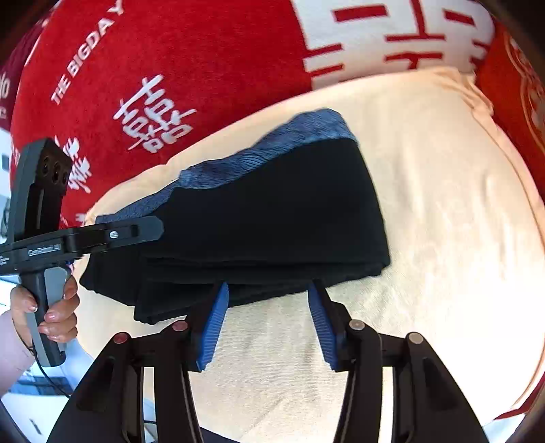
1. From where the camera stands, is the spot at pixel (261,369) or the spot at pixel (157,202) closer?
That's the spot at pixel (261,369).
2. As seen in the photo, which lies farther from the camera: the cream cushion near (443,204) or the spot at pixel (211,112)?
I think the spot at pixel (211,112).
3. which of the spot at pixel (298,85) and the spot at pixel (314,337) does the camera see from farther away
The spot at pixel (298,85), I'd say.
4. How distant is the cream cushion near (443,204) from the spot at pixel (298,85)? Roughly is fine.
It comes to 25 centimetres.
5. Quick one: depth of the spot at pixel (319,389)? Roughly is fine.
It's 14 centimetres away.
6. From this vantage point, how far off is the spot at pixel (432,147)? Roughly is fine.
I'd estimate 16 centimetres.
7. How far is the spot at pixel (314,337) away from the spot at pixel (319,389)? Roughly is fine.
I get 5 centimetres.
